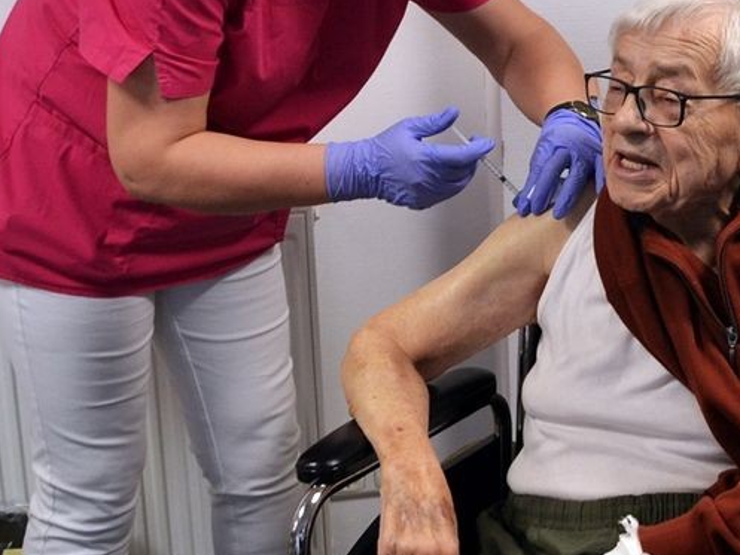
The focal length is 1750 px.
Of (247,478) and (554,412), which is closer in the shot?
(554,412)

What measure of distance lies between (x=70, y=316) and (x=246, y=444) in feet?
0.93

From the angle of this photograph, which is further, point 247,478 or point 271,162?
point 247,478

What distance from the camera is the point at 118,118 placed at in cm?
173

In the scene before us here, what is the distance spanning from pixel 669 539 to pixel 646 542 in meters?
0.02

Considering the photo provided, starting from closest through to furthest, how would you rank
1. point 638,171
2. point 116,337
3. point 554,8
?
point 638,171
point 116,337
point 554,8

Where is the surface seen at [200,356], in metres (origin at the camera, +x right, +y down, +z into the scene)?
(-0.19, 0.09, 2.03)

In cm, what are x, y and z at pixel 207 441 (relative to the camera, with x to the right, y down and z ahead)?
(-19, 19, 209)

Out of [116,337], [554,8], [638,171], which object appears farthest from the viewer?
[554,8]

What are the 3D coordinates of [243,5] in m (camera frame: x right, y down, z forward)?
(-0.13, -0.27, 1.77)

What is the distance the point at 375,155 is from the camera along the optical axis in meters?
1.80

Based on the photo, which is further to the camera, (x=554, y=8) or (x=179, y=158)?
(x=554, y=8)

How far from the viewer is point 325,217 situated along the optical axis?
2.43m

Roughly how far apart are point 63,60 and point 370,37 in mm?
329

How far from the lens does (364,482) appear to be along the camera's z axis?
265cm

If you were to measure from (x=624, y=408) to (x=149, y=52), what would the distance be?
0.56 metres

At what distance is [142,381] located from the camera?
6.53 ft

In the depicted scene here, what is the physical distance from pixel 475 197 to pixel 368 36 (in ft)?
1.74

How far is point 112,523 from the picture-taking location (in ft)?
6.64

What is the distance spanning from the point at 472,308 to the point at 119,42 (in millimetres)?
443

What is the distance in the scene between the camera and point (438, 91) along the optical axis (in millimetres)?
2408

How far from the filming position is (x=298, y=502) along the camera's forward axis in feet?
7.31

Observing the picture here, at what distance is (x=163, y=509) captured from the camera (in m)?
2.44
